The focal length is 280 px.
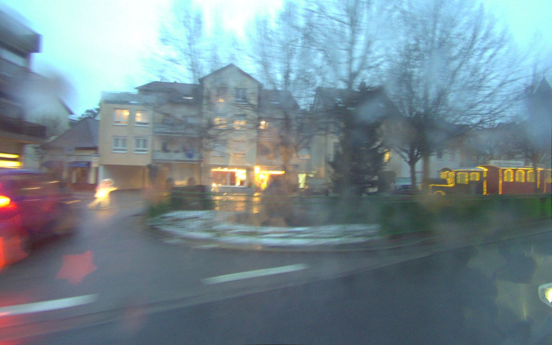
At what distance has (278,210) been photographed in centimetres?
880

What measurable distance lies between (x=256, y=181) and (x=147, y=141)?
11940mm

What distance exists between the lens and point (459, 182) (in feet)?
56.3

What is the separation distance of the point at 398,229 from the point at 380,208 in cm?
63

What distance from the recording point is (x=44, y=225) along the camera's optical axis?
534 centimetres

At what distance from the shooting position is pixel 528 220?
9553 mm

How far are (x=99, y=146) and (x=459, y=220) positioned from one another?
3138cm

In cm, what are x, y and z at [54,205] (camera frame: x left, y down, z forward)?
(459, 61, 581)

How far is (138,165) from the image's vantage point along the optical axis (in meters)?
34.8

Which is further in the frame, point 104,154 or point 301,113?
point 104,154

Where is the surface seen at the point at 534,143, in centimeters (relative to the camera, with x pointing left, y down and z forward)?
(-1193, -138, 1320)

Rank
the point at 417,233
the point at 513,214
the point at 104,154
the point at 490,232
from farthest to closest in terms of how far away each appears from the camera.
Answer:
the point at 104,154 > the point at 513,214 > the point at 490,232 > the point at 417,233

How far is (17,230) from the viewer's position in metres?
4.64

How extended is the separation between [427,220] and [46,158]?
3661 cm

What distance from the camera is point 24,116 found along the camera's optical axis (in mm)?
18735

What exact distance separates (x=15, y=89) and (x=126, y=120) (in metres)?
11.5

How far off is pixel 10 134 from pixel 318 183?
1910 cm

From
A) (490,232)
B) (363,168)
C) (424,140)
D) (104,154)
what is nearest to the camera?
(490,232)

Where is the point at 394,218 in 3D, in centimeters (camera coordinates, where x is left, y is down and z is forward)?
(-272, 100, 661)

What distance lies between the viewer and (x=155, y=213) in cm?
720

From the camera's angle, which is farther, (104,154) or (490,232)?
(104,154)

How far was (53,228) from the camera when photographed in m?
5.74

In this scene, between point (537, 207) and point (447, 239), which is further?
point (537, 207)
